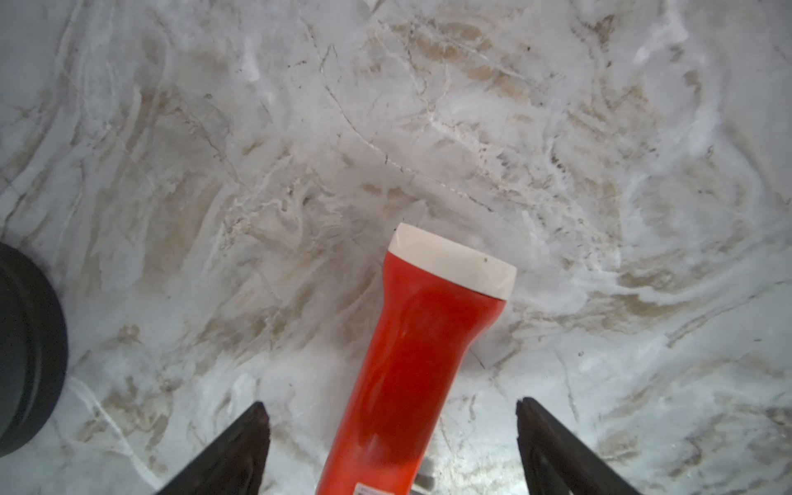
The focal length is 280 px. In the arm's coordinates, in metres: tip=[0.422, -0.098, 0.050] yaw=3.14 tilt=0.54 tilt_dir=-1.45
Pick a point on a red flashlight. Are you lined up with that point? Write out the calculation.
Red flashlight: at (410, 364)
Where the gripper would land: (392, 409)
Error right in the picture ≈ 0.007 m
Error up in the picture ≈ 0.016 m
Picture right, in the arm's axes = (cos(yaw), sin(yaw)) = (cos(3.14), sin(3.14)) = (-1.000, 0.002)
Picture up, in the arm's axes = (-sin(yaw), cos(yaw)) = (-0.002, -1.000)
Move = error right × picture right + error up × picture up = 0.007 × (-1.000, 0.002) + 0.016 × (-0.002, -1.000) = (-0.007, -0.016) m
Target = tip + move = (0.422, -0.098) + (-0.007, -0.016) = (0.415, -0.114) m
Distance to move = √((-0.007)² + (-0.016)²) = 0.017 m
Lined up (within 0.02 m)? 0.017 < 0.02, so yes
